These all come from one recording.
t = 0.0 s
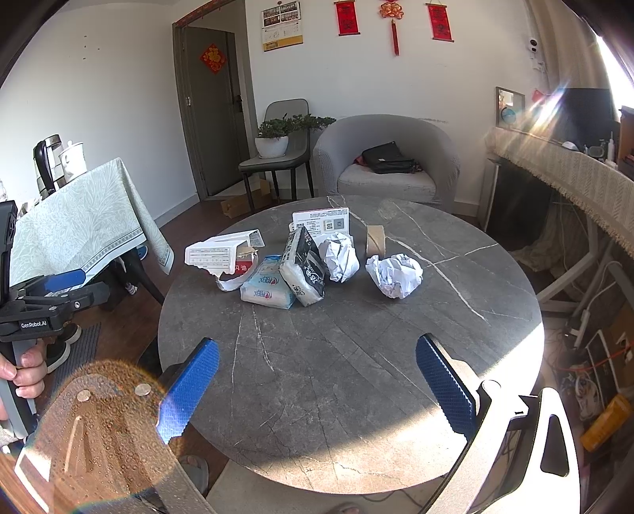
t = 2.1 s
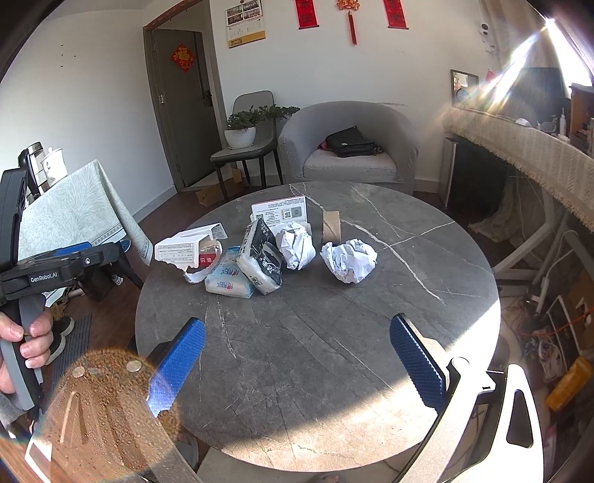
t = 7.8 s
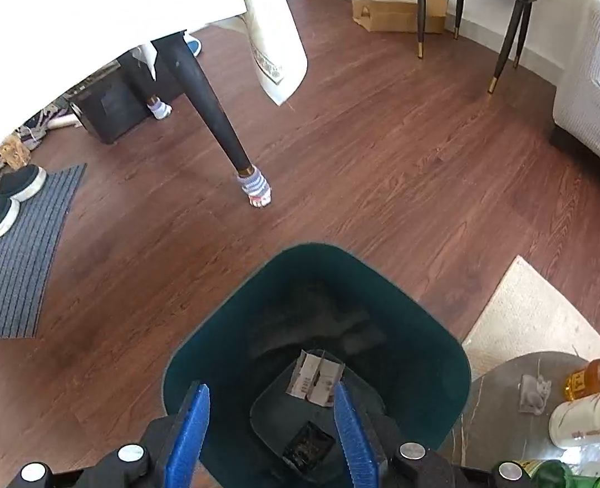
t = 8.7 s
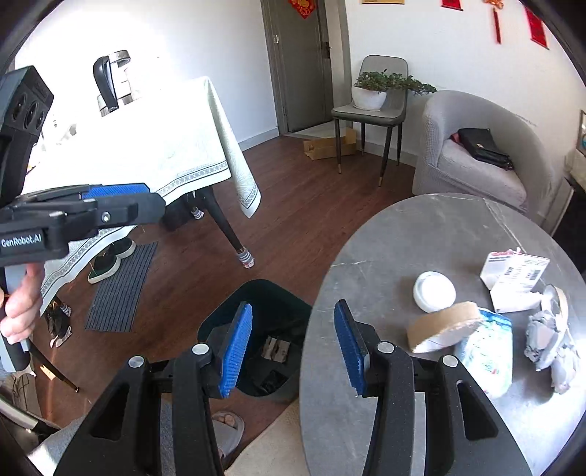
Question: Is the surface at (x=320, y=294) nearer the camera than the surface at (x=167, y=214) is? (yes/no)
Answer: Yes

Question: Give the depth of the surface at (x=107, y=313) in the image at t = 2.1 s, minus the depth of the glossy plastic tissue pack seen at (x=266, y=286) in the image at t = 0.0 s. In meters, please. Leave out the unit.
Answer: 0.662

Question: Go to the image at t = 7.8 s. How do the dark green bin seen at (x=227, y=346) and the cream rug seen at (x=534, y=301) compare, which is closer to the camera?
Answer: dark green bin

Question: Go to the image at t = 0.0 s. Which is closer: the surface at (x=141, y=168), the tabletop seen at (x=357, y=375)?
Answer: tabletop seen at (x=357, y=375)

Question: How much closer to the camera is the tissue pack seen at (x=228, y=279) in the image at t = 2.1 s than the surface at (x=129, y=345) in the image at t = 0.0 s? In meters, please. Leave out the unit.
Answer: 0.582

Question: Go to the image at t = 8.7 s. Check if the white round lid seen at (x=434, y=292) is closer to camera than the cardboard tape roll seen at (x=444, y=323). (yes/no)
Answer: No

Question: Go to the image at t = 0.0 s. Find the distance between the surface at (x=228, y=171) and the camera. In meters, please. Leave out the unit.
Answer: 2.546

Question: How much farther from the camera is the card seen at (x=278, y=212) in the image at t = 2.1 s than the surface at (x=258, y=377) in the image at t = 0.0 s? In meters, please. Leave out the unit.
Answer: 0.132

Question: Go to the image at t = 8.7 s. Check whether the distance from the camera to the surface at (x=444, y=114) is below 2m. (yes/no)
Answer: Yes

